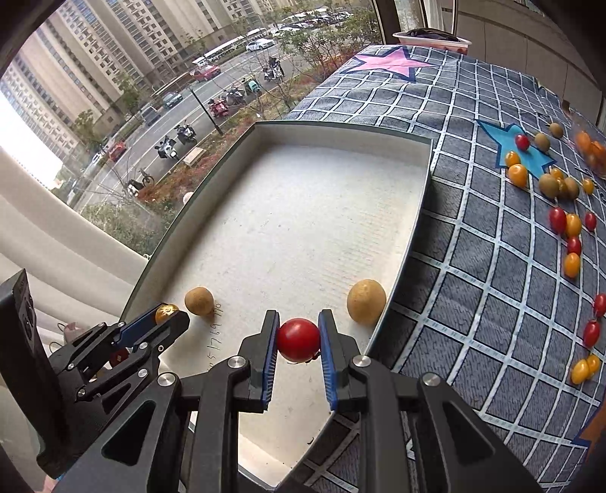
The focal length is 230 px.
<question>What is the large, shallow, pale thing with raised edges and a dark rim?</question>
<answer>It is a white tray.</answer>
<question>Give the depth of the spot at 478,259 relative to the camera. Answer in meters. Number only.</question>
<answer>0.139</answer>
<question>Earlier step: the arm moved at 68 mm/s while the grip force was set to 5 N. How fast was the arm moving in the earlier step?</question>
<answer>The arm was moving at 68 mm/s.</answer>
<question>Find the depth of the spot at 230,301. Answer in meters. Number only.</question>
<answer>0.188</answer>
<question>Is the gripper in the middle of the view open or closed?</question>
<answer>It is closed around something it is holding between its fingers.</answer>
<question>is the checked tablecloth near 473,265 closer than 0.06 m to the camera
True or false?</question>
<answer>False</answer>
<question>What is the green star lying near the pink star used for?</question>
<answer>There's no green star to see; the one nearer the fruit is blue.</answer>
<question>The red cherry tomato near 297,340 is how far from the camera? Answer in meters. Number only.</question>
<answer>0.106</answer>
